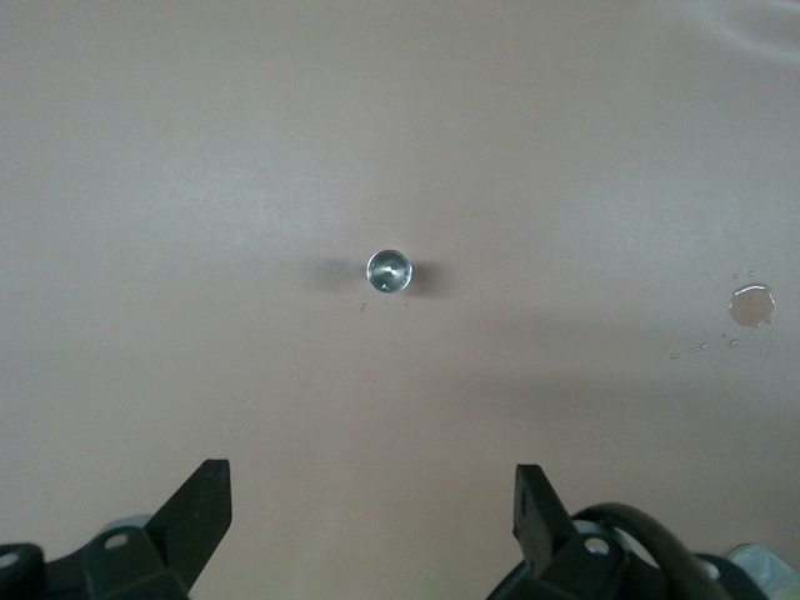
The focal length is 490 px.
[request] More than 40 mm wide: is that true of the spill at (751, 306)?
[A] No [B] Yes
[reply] B
